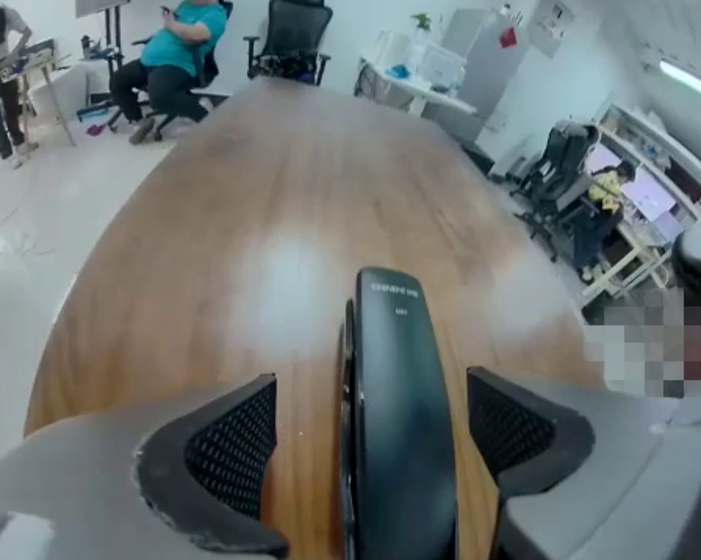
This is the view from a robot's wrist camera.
Input: telephone visible? Return a boolean.
Output: true
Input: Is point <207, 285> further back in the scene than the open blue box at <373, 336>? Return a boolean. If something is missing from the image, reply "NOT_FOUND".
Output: NOT_FOUND
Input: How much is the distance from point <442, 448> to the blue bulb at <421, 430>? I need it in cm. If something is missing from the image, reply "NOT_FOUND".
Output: NOT_FOUND
Input: Which is further off, point <371, 255> or point <434, 358>?
Output: Probably point <371, 255>.
